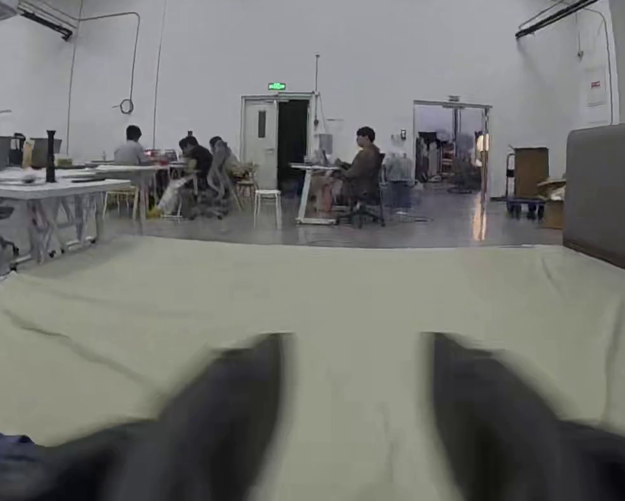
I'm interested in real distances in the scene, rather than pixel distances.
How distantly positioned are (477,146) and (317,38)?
4.02 meters

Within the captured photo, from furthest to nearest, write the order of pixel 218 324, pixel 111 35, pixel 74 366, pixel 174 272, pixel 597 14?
pixel 111 35 > pixel 597 14 > pixel 174 272 > pixel 218 324 > pixel 74 366

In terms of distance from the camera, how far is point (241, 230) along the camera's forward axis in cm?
432.6

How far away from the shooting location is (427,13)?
6.11 metres

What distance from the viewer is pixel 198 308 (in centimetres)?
84.3

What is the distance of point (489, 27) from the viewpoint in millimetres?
6041

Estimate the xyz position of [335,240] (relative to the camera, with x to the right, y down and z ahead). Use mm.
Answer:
(241, -107, 3906)

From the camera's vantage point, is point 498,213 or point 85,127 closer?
point 498,213

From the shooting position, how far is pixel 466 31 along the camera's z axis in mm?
6130

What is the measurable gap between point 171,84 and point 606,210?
779.6 cm

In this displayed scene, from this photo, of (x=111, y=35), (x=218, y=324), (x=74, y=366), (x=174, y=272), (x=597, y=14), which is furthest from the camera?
(x=111, y=35)

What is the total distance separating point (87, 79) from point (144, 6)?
213.9 cm

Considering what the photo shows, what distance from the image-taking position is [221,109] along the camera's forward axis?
22.582ft

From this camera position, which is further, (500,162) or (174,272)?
(500,162)

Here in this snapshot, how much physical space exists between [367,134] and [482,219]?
232.7 cm

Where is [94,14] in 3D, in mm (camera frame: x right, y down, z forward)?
(-5423, -5212, 6435)

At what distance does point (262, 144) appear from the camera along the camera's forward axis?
704.5 cm

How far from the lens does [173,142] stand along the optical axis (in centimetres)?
707.4

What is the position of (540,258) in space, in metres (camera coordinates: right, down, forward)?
(0.836, 0.061, 1.177)

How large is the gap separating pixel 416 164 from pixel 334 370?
7.03 metres

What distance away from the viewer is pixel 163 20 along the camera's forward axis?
21.170 feet

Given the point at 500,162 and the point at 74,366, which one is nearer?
the point at 74,366

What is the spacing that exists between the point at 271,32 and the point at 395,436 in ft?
25.06
